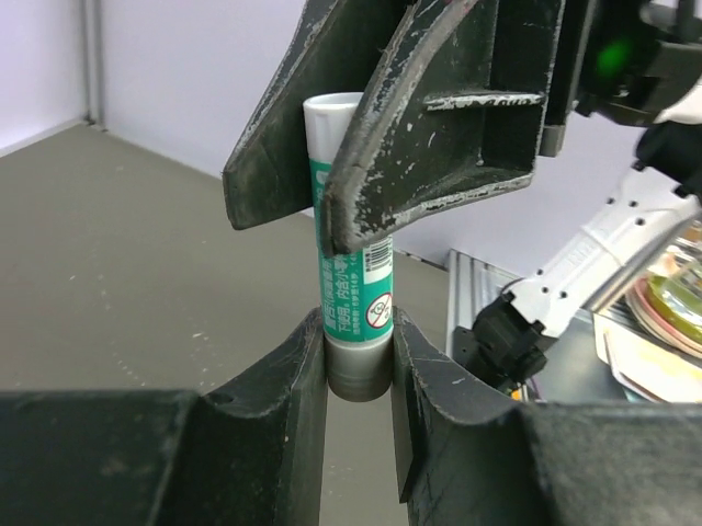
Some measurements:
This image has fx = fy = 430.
Question: Who's closer to the camera, the glue stick at (353, 275) or point (637, 192)?
1: point (637, 192)
2: the glue stick at (353, 275)
Answer: 2: the glue stick at (353, 275)

Question: Determine whether point (252, 136) is located at a distance greater than 160 millimetres from the camera.
1: No
2: Yes
Answer: 1: No

Question: What distance is point (117, 317) from the camera at?
1: 686 millimetres
2: 484 millimetres
3: 1375 millimetres
4: 971 millimetres
Answer: 2: 484 millimetres

Question: How far away does point (599, 156) sit from the point where this was shot?
1: 371 millimetres
2: 688 millimetres
3: 200 millimetres
Answer: 2: 688 millimetres

Question: I want the depth gap: how far behind point (361, 69) is point (630, 385)?
1: 562 millimetres
2: 1076 millimetres
3: 2062 millimetres
Answer: 1: 562 millimetres

Question: How far is the glue stick at (353, 275) from point (637, 192)?
1: 92 millimetres
2: 932 millimetres
3: 199 millimetres
4: 430 millimetres
Answer: 4: 430 millimetres

Question: distance from point (404, 401) to point (361, 69)?
1: 82 millimetres
2: 197 millimetres
3: 305 millimetres
4: 127 millimetres
Answer: 1: 82 millimetres

Question: For this image, determine the depth of point (404, 401).
1: 57 millimetres
2: 94 millimetres
Answer: 2: 94 millimetres

